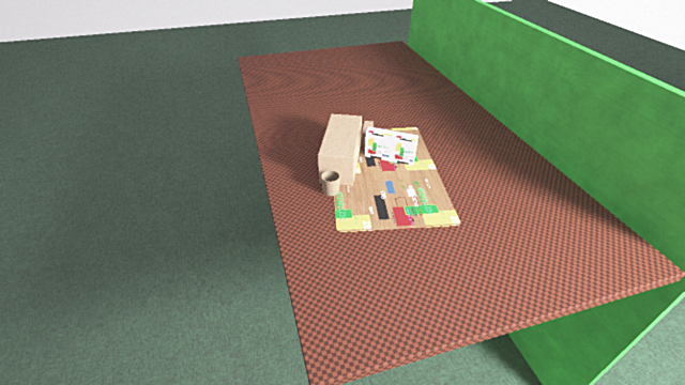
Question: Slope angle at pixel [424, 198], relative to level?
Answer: About 0 deg

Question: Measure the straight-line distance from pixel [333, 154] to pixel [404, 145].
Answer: About 9.0 inches

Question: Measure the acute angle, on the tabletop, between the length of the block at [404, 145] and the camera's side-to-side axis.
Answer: About 19 deg

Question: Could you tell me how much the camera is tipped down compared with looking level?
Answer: About 41 deg

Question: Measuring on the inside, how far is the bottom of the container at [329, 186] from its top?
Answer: About 1.9 inches

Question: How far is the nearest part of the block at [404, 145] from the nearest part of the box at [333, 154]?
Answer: About 0.8 inches

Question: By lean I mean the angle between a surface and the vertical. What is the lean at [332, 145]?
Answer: About 90 deg

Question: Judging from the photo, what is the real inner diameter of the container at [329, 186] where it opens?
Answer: About 1.9 inches

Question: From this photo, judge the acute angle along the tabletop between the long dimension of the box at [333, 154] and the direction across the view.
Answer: About 82 deg

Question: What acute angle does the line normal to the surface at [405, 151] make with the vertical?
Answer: About 90 deg

